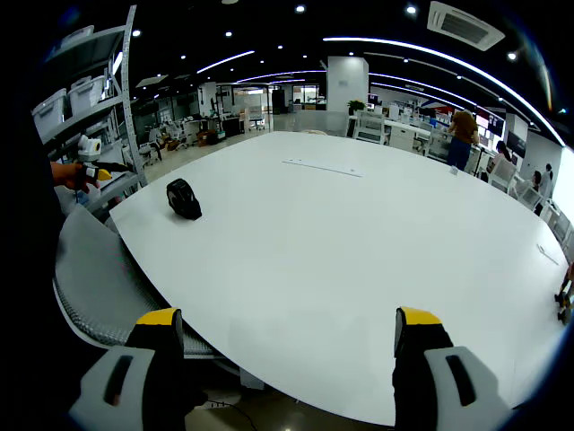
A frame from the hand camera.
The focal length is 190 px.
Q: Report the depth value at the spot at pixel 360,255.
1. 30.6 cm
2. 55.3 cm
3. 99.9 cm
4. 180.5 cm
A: 1.
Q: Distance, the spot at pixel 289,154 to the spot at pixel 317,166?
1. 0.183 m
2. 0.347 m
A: 1.
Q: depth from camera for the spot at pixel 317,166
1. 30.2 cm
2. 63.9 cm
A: 2.
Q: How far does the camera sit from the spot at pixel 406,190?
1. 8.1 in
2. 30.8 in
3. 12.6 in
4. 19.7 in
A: 4.
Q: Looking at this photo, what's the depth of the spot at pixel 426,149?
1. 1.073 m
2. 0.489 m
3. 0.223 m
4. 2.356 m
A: 4.
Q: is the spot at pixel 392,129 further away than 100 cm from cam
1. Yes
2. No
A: 1.
